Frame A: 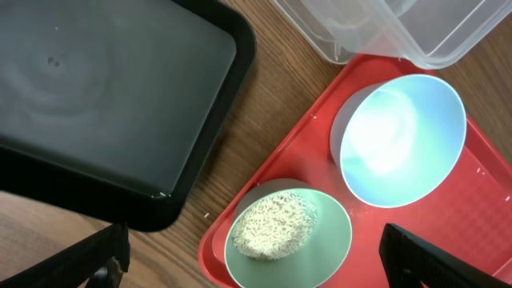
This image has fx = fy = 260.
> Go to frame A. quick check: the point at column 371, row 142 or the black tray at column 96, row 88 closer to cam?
the black tray at column 96, row 88
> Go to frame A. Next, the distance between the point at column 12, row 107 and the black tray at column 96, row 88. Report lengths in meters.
~0.065 metres
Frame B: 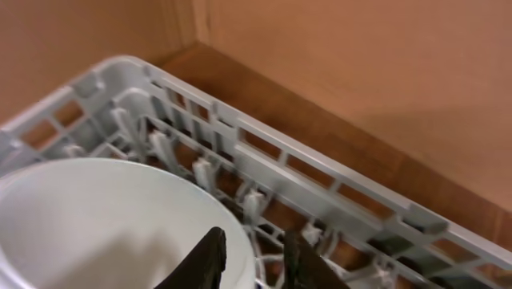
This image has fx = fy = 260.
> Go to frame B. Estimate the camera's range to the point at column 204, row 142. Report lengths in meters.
~0.323 metres
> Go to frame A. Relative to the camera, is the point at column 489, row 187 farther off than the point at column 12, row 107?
yes
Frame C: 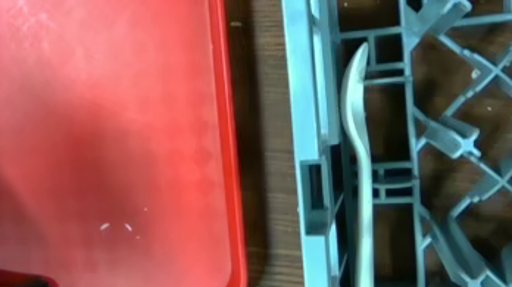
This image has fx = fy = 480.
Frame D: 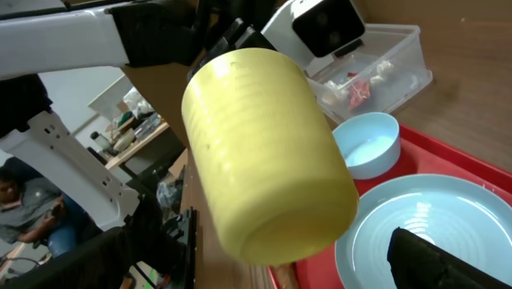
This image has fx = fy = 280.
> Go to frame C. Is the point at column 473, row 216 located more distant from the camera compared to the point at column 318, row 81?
yes
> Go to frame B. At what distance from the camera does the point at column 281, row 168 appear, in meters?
~0.258 metres
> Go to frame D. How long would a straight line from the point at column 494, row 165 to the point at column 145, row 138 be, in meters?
~2.009 metres
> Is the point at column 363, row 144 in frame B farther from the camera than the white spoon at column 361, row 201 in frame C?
yes
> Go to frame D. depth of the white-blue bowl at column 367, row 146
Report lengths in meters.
~0.466 metres
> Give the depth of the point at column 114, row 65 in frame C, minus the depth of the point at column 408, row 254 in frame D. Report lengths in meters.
0.219 metres
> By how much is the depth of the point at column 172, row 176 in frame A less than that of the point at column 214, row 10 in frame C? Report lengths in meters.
0.037 metres
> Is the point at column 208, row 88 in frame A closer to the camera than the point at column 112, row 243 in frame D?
no
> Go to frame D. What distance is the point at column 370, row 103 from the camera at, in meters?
~0.498 metres
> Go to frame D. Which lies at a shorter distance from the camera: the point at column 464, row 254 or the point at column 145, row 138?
the point at column 464, row 254
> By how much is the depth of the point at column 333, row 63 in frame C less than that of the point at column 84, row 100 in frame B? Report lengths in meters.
0.044 metres
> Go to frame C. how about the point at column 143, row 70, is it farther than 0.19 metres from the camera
yes
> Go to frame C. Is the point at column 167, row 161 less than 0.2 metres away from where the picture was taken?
no
